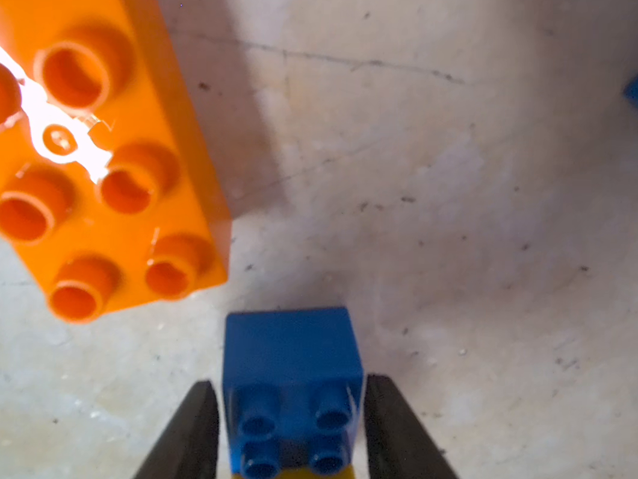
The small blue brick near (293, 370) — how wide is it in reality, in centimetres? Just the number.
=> 3.0
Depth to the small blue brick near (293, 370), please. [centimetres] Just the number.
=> 8.8
